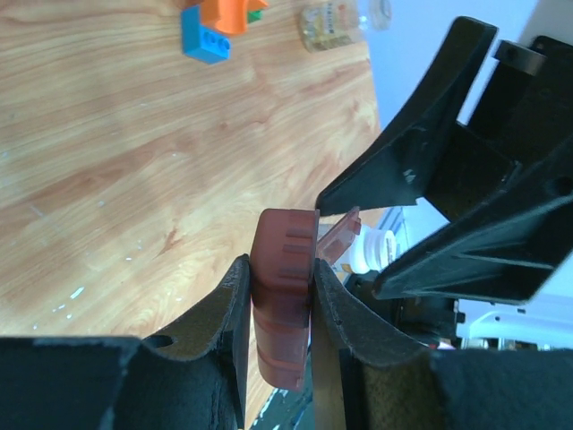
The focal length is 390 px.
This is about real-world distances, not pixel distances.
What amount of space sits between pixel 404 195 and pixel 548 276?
0.08 m

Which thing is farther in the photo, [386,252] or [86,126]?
[386,252]

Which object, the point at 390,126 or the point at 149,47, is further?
the point at 149,47

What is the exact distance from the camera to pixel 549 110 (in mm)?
166

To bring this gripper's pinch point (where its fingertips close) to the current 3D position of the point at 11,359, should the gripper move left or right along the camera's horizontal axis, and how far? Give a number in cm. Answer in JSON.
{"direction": "left", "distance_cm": 2.2}

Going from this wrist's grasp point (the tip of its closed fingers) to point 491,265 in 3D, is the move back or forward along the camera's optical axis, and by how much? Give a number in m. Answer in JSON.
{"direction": "forward", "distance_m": 0.030}

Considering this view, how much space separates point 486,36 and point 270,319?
158 millimetres

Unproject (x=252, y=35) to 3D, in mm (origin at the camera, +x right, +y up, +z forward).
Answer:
(-32, 170, 368)

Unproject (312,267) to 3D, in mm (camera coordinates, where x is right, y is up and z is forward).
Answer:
(9, -17, 128)

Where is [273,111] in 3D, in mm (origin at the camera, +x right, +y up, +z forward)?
(-13, 106, 397)

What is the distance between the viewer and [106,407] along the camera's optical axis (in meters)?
0.03

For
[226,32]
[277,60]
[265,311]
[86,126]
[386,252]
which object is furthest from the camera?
[277,60]

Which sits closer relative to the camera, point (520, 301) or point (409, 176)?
point (520, 301)

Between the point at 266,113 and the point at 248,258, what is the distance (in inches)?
10.85

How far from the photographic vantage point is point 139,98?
0.852 feet

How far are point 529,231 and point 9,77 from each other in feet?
0.85

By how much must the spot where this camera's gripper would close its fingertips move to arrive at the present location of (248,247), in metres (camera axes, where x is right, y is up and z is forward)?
(-0.034, -0.012, 0.211)

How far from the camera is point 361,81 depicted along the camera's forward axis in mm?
610

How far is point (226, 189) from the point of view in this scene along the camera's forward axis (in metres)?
0.34

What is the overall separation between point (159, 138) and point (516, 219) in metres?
0.23

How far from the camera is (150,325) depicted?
0.27m

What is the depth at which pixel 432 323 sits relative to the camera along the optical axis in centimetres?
46.4

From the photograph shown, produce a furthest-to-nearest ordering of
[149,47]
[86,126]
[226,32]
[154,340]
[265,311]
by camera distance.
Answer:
[226,32] > [149,47] > [86,126] > [265,311] > [154,340]

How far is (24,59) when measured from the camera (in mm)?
199

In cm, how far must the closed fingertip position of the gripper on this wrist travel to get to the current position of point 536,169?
10.5

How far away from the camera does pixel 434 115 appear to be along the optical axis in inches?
7.41

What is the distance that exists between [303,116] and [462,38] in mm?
278
